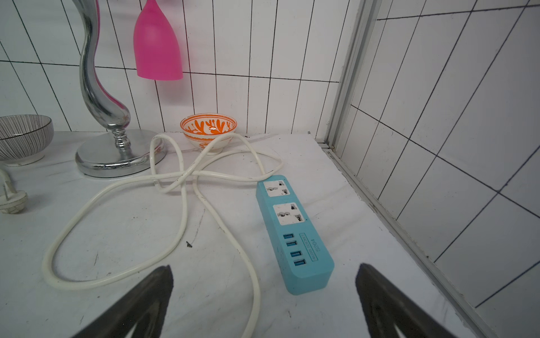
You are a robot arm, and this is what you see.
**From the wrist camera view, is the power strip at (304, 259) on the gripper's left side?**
No.

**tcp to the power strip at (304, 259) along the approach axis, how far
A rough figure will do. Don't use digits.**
Eight centimetres.

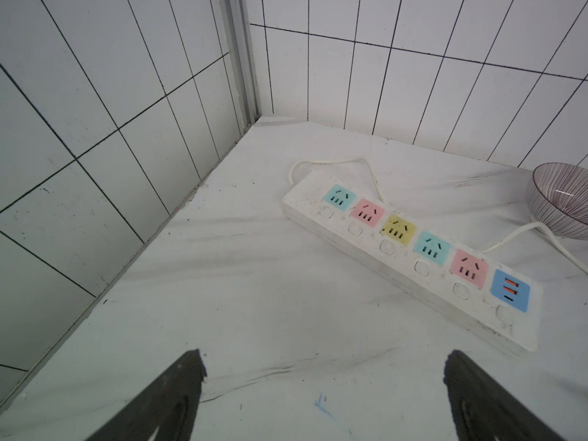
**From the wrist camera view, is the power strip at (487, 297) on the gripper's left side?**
No.

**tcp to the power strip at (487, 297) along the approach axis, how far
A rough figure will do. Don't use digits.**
Thirteen centimetres.

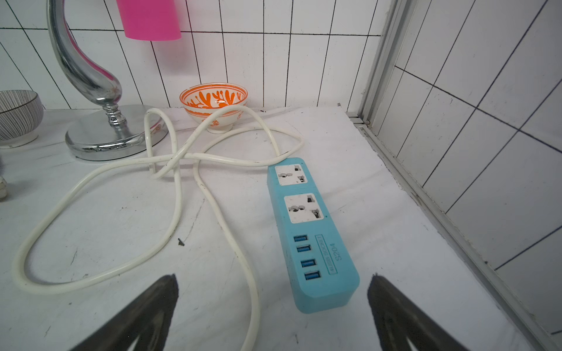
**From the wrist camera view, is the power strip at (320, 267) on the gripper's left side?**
No.

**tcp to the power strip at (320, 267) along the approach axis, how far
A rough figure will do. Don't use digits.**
Four centimetres.

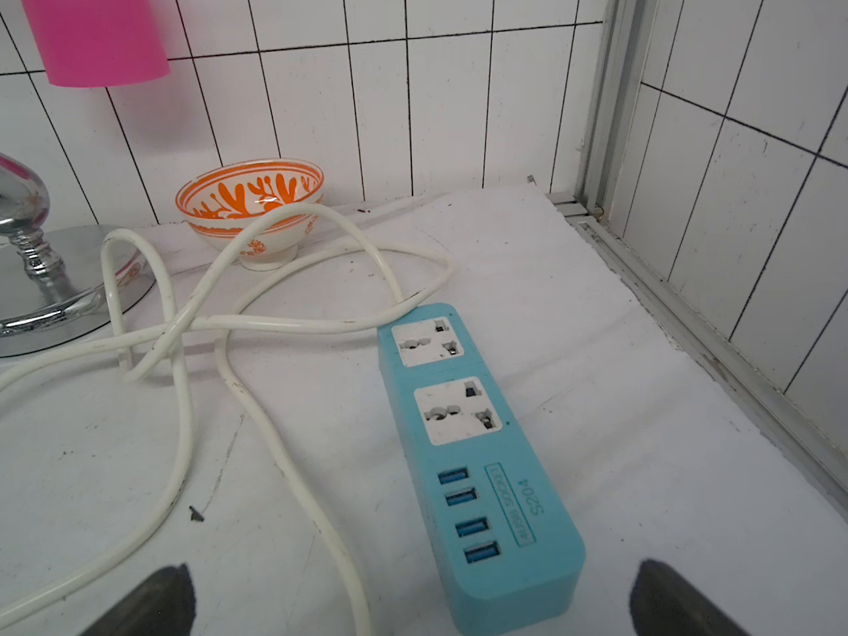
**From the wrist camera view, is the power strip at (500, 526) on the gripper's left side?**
No.

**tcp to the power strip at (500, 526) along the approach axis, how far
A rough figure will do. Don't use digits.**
Six centimetres.

